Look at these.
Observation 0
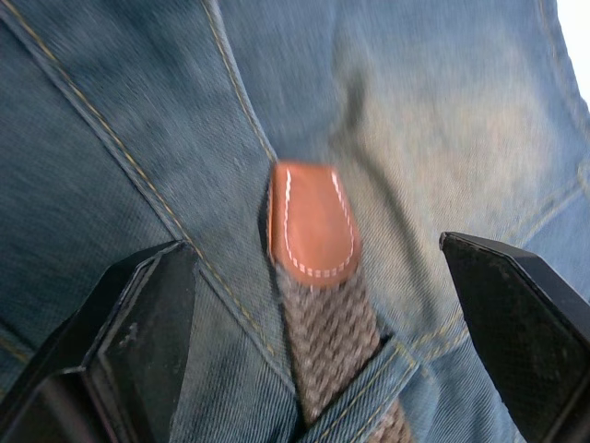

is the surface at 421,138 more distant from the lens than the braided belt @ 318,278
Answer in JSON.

{"answer": true}

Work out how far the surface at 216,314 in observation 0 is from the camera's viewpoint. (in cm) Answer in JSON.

{"answer_cm": 10}

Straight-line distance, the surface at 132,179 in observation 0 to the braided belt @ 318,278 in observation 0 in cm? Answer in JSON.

{"answer_cm": 6}

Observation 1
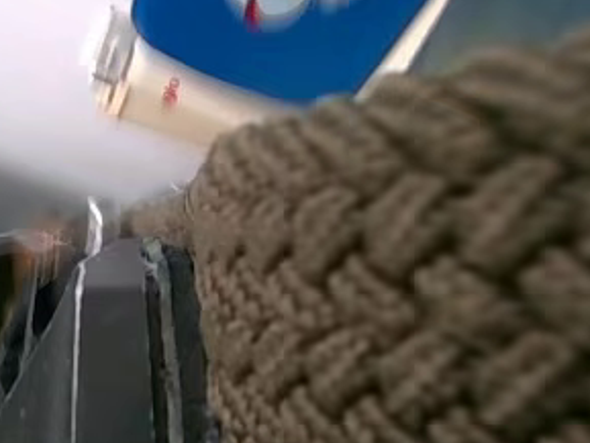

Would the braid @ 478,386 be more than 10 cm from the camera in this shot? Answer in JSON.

{"answer": false}

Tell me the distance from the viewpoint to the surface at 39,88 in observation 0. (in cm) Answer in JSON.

{"answer_cm": 9}

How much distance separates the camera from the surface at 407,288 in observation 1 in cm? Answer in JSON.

{"answer_cm": 6}

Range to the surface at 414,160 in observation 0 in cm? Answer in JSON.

{"answer_cm": 15}

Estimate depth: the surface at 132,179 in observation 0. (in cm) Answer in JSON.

{"answer_cm": 9}

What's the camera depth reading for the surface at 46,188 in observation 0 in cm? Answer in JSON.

{"answer_cm": 8}

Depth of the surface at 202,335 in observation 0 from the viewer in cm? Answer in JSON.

{"answer_cm": 10}

